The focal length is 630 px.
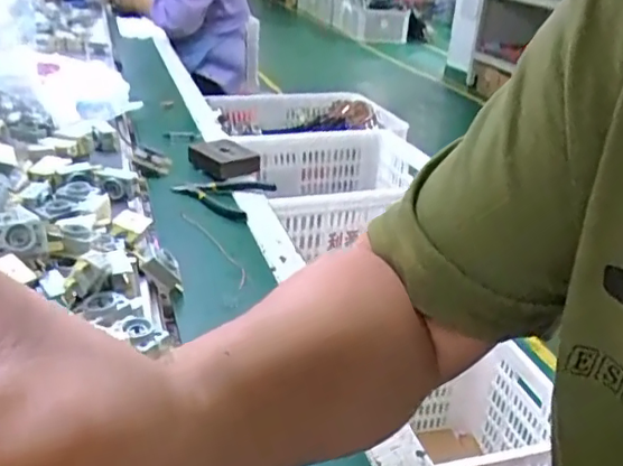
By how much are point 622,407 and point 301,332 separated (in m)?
0.152

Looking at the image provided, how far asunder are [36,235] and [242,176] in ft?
1.233

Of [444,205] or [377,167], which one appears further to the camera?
[377,167]

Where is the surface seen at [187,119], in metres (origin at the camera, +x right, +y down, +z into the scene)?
(-0.239, -0.220, 1.225)

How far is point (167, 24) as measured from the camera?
207.5 centimetres

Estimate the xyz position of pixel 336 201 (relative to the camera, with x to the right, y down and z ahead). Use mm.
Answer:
(46, -59, 1168)

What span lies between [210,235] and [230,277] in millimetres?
78

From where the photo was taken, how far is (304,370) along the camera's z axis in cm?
22.9

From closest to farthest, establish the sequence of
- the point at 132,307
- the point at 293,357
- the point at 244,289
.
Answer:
the point at 293,357
the point at 132,307
the point at 244,289

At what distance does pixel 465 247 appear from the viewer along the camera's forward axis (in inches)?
11.98

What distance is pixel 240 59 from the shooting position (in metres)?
2.217

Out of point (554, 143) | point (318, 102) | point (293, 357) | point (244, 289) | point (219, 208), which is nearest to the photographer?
point (293, 357)

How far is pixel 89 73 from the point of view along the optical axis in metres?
1.075

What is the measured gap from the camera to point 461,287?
12.20 inches

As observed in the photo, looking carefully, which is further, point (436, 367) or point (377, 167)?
point (377, 167)

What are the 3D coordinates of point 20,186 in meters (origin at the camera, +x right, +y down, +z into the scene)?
(-0.288, -0.046, 0.629)

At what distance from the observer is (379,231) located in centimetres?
34.3

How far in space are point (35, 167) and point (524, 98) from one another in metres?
0.534

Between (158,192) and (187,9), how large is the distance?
1.571 m

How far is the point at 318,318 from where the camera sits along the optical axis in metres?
0.258

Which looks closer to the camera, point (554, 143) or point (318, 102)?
point (554, 143)

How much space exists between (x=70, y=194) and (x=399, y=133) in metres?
1.100

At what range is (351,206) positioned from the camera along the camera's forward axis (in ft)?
3.851
